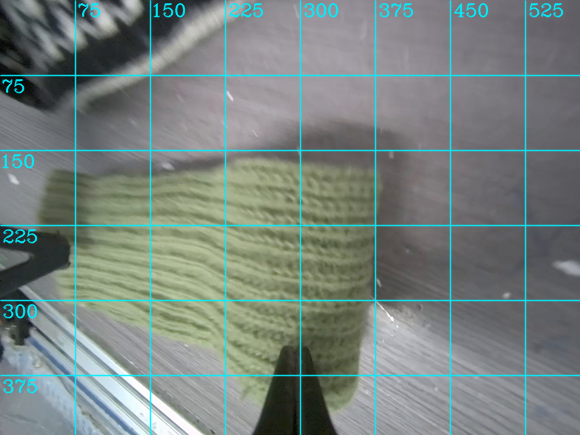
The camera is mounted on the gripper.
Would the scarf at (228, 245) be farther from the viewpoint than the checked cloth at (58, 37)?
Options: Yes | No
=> No
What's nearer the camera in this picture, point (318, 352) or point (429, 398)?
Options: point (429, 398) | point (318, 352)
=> point (318, 352)
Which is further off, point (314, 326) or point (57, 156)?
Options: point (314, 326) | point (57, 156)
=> point (57, 156)
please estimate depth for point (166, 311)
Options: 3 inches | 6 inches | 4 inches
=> 6 inches
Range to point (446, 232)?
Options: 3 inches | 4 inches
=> 4 inches
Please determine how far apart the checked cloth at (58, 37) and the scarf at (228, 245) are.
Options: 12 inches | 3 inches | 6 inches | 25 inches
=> 6 inches
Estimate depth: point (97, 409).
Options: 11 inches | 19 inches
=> 11 inches
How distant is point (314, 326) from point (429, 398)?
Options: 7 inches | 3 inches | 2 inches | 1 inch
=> 3 inches
